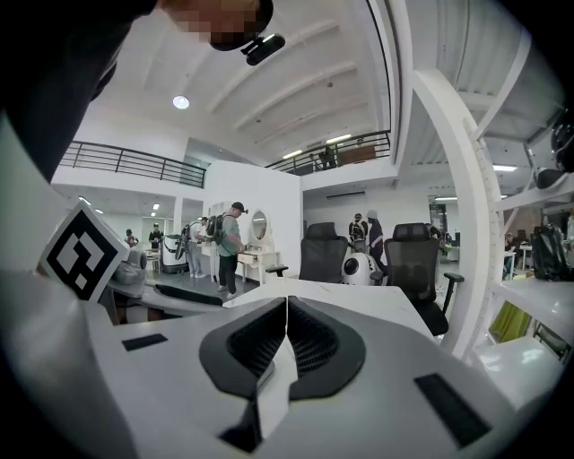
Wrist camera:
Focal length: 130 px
The camera sees point (324, 143) at a depth of 5.7 metres.
Point (344, 267) appears at a camera distance of 1.3 metres.
The segment joining point (341, 128) and point (243, 251) has a length of 6.5 metres.
From where the picture was taken, point (195, 210) is about 4.7 metres away.
The distance between the lens and point (341, 128) is 5.0 metres.
The depth of point (283, 211) is 2.3 metres.
